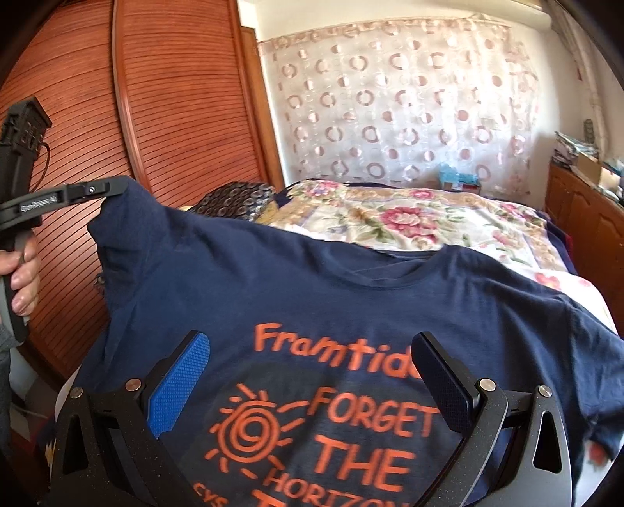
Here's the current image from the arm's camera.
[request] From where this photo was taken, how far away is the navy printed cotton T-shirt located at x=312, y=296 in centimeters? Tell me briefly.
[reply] Roughly 29.0 cm from the viewpoint.
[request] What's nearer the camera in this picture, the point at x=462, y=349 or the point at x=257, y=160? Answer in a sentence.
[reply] That's the point at x=462, y=349.
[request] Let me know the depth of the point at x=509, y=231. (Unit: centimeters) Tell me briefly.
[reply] 82.6 cm, roughly.
